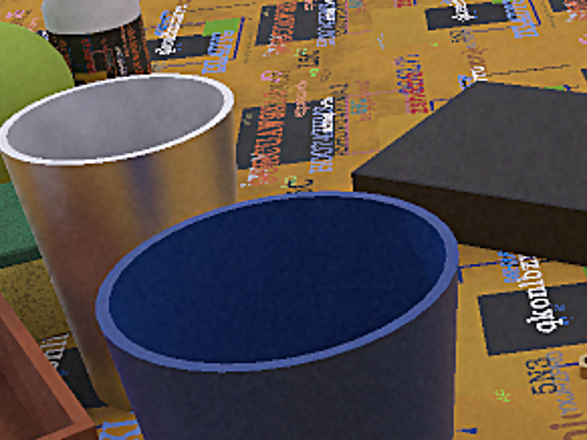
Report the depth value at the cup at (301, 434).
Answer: 0.300 meters
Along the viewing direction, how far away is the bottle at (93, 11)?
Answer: 0.670 meters
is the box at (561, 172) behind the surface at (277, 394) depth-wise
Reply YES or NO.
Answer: YES
